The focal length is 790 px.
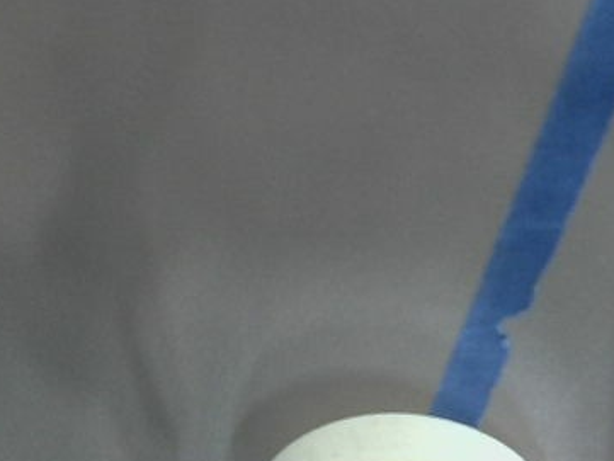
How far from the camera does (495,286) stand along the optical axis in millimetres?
136

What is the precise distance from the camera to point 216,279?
5.70 inches

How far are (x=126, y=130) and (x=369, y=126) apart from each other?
0.041m

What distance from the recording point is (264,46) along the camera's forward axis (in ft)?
0.404

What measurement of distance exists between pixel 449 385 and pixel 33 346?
0.081 metres

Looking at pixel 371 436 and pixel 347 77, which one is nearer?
pixel 347 77

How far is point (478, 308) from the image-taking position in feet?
0.455

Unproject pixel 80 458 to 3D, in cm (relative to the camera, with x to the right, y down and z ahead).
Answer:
(-4.7, 4.8, 17.1)

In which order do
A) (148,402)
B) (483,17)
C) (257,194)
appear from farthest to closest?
(148,402) → (257,194) → (483,17)

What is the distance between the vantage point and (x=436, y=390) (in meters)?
0.148

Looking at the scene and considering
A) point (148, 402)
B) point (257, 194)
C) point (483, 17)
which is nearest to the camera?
point (483, 17)

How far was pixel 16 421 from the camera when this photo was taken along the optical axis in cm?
16.9

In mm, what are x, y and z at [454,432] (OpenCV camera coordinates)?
(28, 38, 147)

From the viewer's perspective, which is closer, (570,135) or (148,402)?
(570,135)

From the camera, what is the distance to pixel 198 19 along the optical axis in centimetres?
12.3

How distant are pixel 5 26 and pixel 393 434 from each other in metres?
0.097

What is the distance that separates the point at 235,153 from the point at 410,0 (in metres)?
0.038

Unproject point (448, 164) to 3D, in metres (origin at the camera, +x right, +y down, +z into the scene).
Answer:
(0.023, -0.011, 0.127)

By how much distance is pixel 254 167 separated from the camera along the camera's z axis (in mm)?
133

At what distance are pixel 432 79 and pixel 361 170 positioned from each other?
19mm

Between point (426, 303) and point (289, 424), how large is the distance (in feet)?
0.130

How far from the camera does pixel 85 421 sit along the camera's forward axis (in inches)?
6.53

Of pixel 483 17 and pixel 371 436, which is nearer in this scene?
pixel 483 17
